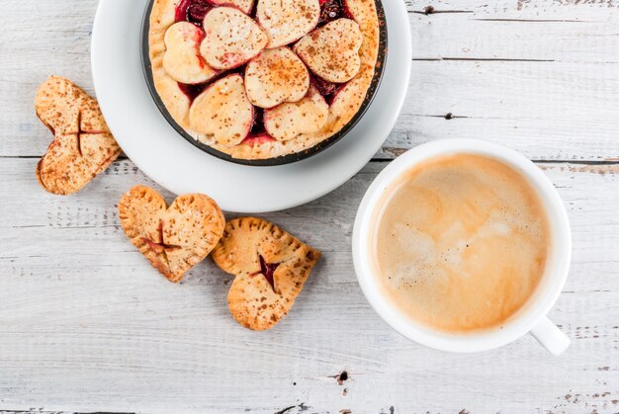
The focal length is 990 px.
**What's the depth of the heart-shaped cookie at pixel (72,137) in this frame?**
Roughly 50.5cm from the viewpoint.

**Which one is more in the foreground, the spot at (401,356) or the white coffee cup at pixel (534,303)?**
Looks like the white coffee cup at pixel (534,303).

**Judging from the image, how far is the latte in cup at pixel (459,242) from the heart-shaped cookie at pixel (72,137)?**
They're about 20.2cm apart.

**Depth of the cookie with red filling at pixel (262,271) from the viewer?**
That's 51.0cm.

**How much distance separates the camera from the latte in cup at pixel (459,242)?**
Its depth is about 46.1cm.

